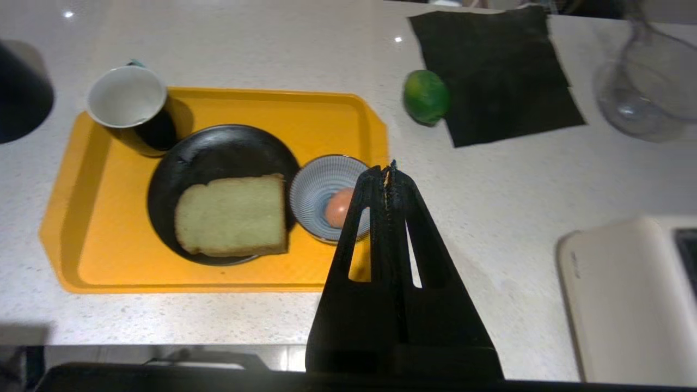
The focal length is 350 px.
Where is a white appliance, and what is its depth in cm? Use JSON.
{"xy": [628, 260], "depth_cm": 37.1}
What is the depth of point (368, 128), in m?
0.52
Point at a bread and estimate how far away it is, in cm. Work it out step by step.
Location: (231, 210)
Edge pixels: (175, 221), (284, 213)
Apparent size = √((284 − 175)² + (221 − 213)²) = 109 px
True size ≈ 13.6 cm
Depth = focal length × true size ÷ apparent size = 350 × 13.6 ÷ 109 = 43.7 cm
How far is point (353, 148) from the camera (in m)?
0.53
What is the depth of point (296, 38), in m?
0.60
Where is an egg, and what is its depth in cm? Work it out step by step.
Location: (337, 206)
Edge pixels: (331, 226), (342, 189)
Apparent size = √((342 − 331)² + (226 − 189)²) = 39 px
True size ≈ 4.9 cm
Depth = focal length × true size ÷ apparent size = 350 × 4.9 ÷ 39 = 44.0 cm
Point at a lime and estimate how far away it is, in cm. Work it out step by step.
Location: (427, 96)
Edge pixels: (426, 70), (426, 124)
Apparent size = 124 − 70 = 54 px
True size ≈ 7.8 cm
Depth = focal length × true size ÷ apparent size = 350 × 7.8 ÷ 54 = 50.6 cm
